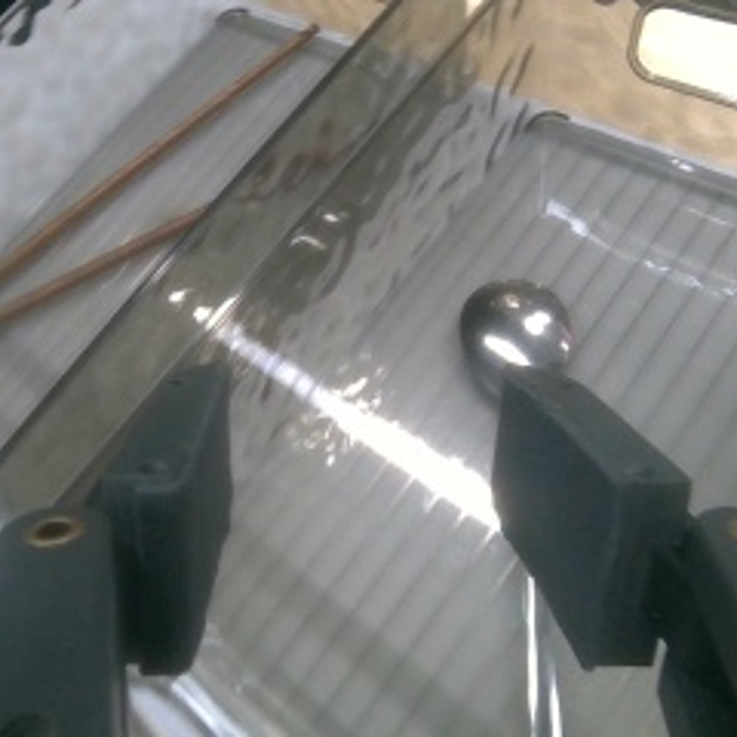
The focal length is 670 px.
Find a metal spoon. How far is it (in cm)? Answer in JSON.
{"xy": [517, 327], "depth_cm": 23.2}
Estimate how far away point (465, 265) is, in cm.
25.7
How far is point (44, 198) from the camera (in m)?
0.326
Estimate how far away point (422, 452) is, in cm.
22.8
